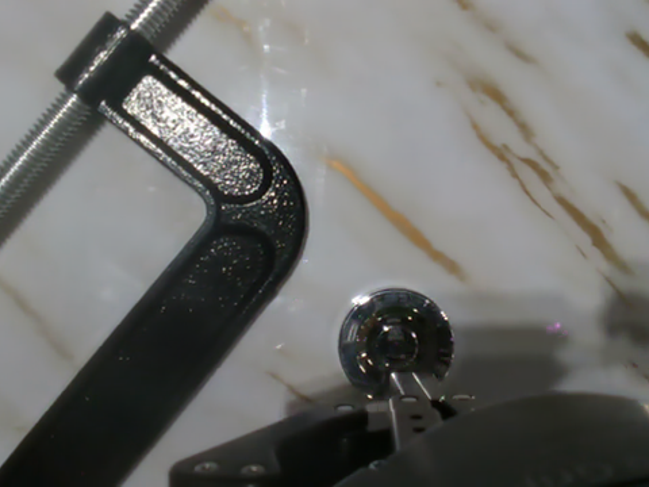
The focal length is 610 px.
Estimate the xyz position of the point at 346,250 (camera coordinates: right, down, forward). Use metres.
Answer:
(0.011, 0.004, 0.294)

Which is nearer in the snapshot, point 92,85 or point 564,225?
point 92,85

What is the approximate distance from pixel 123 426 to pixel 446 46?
9.20 inches

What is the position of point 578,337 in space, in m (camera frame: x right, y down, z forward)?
(0.122, 0.045, 0.298)

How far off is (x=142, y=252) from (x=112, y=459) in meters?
0.096

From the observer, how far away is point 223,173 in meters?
0.277

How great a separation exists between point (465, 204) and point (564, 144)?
55 millimetres

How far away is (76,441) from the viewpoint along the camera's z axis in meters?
0.279

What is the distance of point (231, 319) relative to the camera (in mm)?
282

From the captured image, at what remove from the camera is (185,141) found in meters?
0.275

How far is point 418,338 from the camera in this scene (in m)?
0.286

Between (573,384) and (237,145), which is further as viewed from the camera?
(573,384)

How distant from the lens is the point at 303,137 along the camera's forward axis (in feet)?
0.961

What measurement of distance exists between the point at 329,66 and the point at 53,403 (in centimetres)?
20.3

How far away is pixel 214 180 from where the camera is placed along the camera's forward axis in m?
0.278

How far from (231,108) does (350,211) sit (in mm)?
75

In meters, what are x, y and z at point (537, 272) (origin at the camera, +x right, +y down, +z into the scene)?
(0.102, 0.014, 0.297)

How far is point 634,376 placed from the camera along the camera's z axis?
29.9cm

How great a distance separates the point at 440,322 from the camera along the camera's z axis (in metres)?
0.286

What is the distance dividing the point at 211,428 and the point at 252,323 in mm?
53
